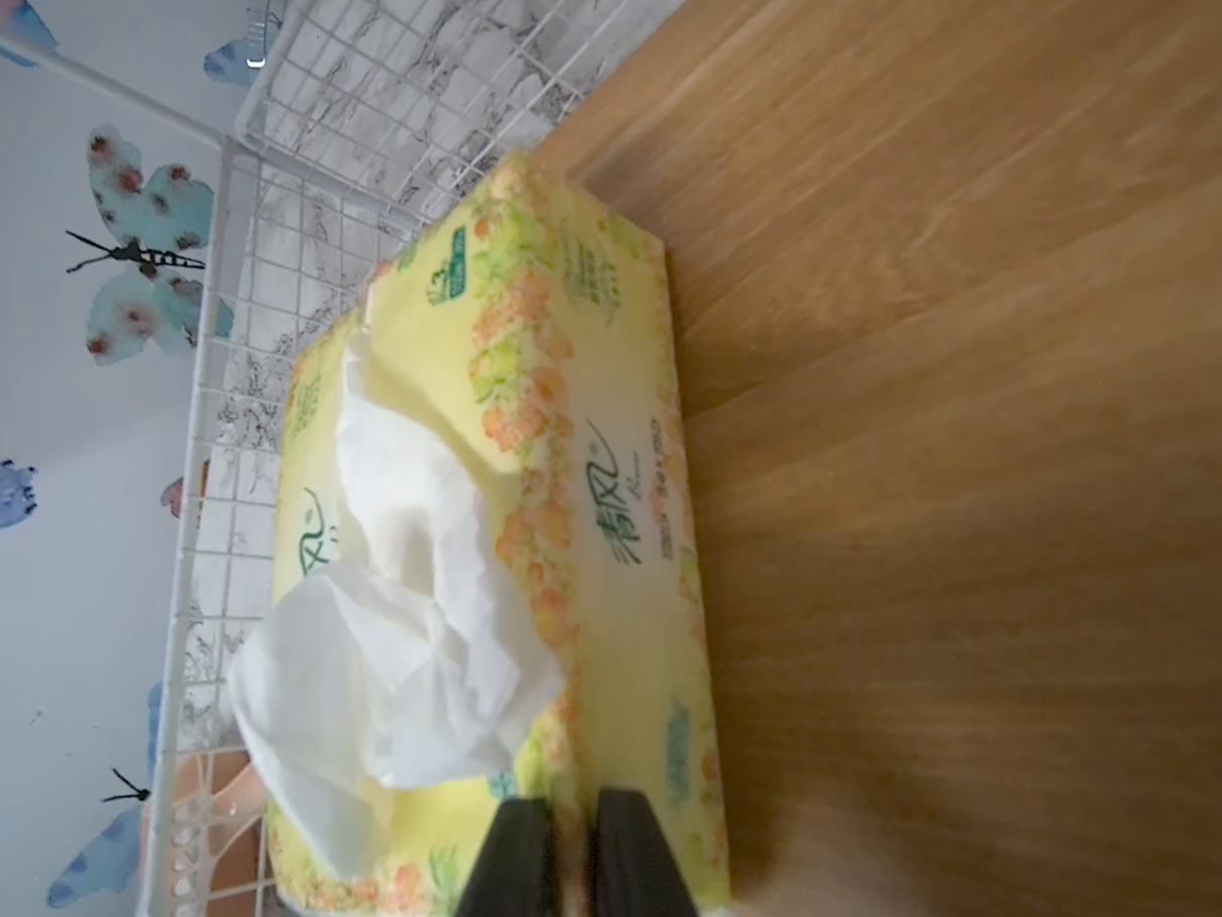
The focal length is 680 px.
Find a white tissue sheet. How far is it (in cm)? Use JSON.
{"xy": [397, 675], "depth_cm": 10.9}
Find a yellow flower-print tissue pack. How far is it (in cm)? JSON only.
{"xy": [518, 315], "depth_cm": 11.6}
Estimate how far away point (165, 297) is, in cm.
48.4
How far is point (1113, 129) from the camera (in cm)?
9.7
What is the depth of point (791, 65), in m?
0.140
